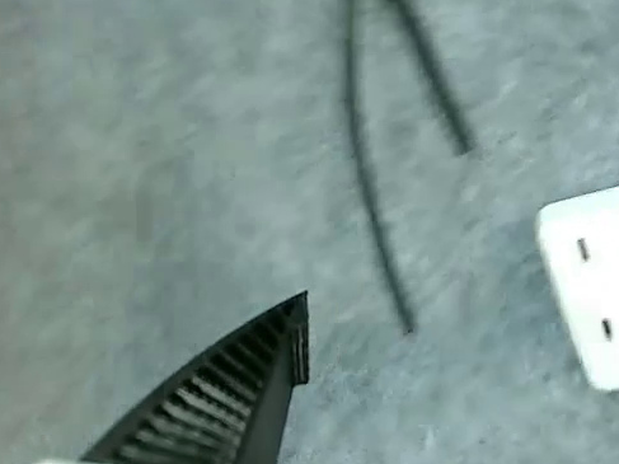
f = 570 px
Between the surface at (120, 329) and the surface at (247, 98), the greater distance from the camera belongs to the surface at (120, 329).
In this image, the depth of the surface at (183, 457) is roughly 8.4cm.
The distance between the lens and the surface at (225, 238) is 20.8cm.
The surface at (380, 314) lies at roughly 18.7cm from the camera.
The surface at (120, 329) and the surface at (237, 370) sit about 15.5cm from each other.
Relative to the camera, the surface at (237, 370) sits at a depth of 10.4cm.
